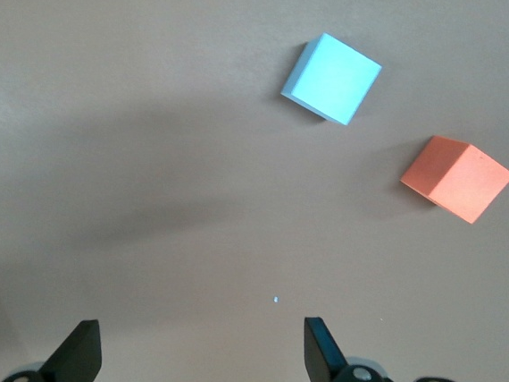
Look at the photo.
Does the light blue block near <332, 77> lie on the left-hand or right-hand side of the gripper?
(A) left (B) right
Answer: (B) right
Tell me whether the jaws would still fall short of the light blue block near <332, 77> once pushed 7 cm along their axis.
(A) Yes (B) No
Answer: (A) Yes
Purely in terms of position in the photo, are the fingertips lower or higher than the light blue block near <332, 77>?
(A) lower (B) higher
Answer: (A) lower
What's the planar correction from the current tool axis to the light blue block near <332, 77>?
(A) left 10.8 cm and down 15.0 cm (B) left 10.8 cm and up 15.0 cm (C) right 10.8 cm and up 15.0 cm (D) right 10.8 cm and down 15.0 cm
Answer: (C) right 10.8 cm and up 15.0 cm
